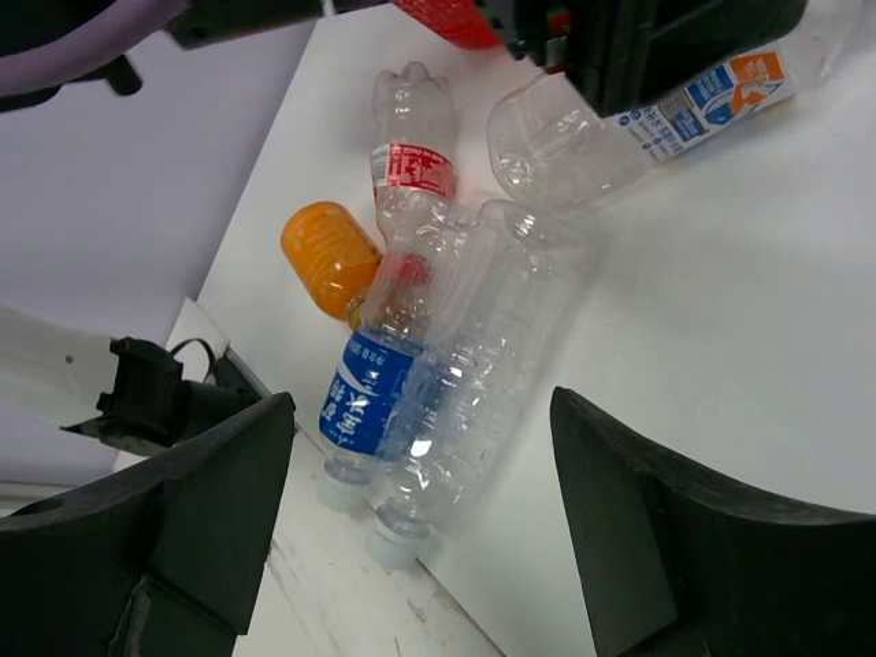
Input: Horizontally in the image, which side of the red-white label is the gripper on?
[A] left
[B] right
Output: [B] right
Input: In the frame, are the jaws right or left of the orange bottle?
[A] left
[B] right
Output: [B] right
